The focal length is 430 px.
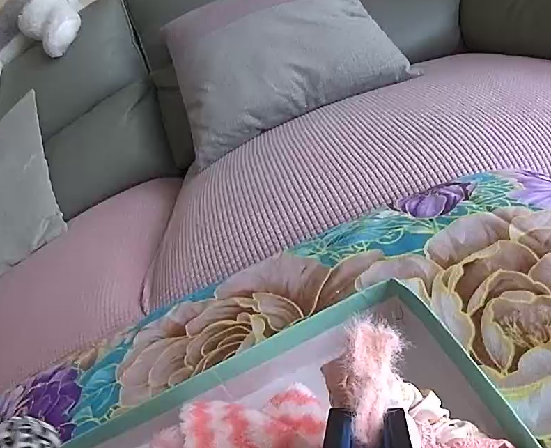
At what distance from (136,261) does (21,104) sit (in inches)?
25.37

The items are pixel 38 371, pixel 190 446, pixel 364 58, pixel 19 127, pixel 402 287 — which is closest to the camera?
pixel 190 446

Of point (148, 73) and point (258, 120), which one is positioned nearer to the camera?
point (258, 120)

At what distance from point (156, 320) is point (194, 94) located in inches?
19.51

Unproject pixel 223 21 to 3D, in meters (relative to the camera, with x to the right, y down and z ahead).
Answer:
(-0.116, -0.399, 0.773)

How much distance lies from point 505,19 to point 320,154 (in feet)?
1.887

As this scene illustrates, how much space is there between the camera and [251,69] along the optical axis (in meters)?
0.721

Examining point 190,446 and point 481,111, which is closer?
point 190,446

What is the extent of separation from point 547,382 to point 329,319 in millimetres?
127

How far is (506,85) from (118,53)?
2.846 feet

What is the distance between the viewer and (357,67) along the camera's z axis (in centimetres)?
69.8

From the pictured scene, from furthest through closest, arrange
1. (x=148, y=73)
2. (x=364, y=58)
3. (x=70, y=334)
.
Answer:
(x=148, y=73) → (x=364, y=58) → (x=70, y=334)

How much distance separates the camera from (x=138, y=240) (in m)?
0.653

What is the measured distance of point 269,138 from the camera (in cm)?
67.9

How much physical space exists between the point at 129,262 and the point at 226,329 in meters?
0.319

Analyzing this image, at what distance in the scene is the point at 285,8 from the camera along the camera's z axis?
2.462ft

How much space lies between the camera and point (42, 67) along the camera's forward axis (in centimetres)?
92.0

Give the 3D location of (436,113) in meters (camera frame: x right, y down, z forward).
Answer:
(0.199, -0.149, 0.514)

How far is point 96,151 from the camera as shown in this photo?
3.010 feet

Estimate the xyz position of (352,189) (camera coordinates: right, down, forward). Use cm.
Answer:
(7.9, -3.6, 44.3)

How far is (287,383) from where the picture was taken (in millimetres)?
239

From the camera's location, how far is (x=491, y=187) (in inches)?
13.15

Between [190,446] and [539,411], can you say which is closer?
[539,411]
